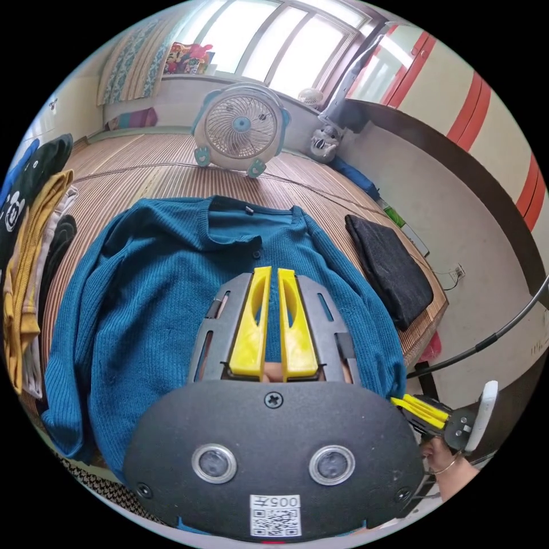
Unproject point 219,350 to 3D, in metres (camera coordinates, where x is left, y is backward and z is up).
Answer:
(0.026, -0.067, -0.033)

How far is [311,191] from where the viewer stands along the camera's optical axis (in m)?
0.658

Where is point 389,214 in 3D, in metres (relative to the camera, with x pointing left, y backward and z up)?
(-1.068, -1.228, 0.601)

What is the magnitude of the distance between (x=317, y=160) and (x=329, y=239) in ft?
4.913

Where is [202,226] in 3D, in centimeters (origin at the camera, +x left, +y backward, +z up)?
(14.0, -27.7, 9.7)

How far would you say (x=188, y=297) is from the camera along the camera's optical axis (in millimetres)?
213

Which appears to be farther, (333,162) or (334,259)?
(333,162)

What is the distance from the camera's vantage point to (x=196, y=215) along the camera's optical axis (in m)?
0.285

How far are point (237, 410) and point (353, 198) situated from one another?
1.150 meters

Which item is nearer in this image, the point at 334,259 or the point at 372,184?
the point at 334,259

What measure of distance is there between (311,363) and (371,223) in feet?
2.046

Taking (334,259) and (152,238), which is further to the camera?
(334,259)

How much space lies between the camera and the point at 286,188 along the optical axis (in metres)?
0.583

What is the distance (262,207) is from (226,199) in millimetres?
98

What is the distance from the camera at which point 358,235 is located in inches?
17.58

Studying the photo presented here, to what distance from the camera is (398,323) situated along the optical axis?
30.9 centimetres

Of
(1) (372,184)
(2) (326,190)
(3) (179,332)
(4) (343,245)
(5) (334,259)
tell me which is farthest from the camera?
(1) (372,184)

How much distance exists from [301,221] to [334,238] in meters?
0.130

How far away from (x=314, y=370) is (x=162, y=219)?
0.294 meters

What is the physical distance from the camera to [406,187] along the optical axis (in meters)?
1.047

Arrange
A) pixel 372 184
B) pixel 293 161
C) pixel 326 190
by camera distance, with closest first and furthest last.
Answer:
pixel 326 190 → pixel 293 161 → pixel 372 184

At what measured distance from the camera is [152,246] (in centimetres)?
20.8

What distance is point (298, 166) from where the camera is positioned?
36.33 inches
